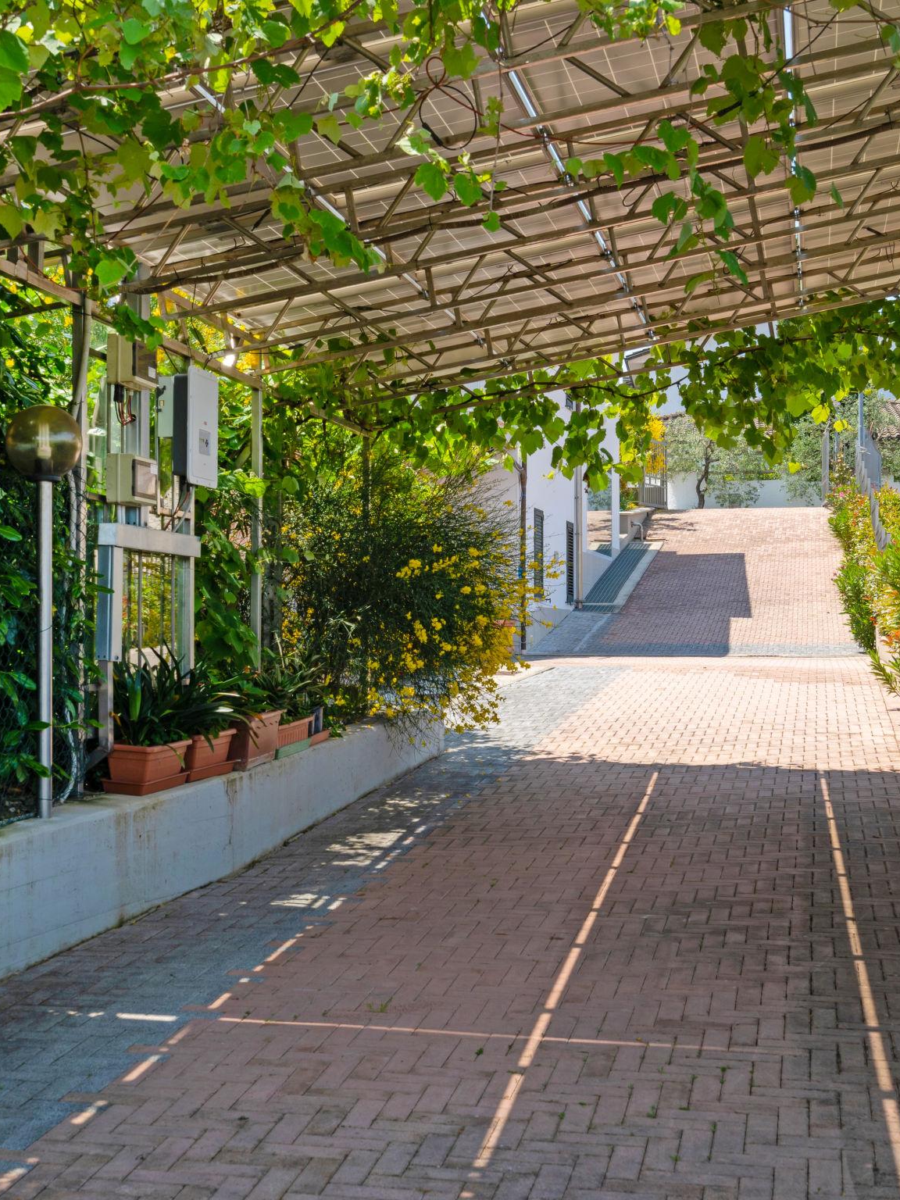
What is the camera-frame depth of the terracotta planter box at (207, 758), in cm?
774.0
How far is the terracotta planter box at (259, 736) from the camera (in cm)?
824.2
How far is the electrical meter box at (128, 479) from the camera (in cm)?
740.6
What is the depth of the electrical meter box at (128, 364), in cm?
771.1
